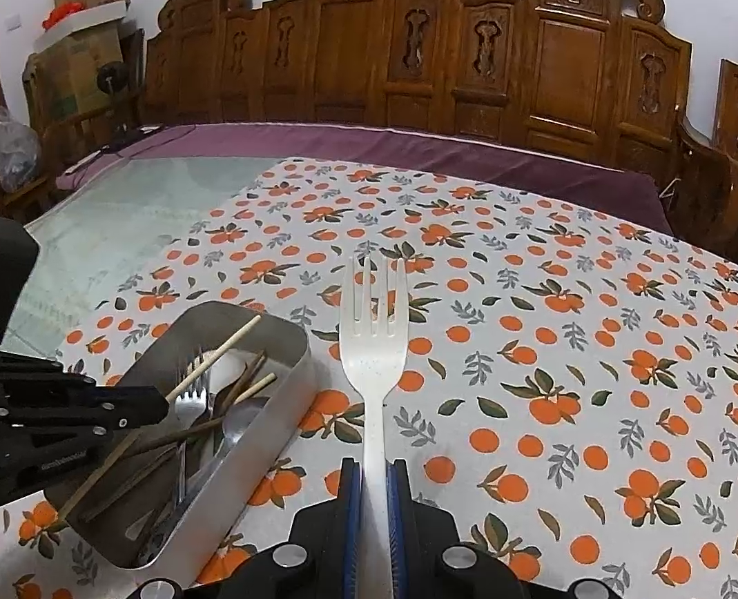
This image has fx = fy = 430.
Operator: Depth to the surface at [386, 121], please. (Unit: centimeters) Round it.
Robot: approx. 128 cm
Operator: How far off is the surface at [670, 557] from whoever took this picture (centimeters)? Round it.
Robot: approx. 19 cm
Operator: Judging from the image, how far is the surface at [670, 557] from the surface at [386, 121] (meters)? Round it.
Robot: approx. 1.32 m
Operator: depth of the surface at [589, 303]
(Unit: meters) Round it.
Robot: approx. 0.40 m
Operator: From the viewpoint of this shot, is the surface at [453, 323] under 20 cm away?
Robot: no
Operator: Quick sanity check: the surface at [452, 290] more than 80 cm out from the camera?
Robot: no
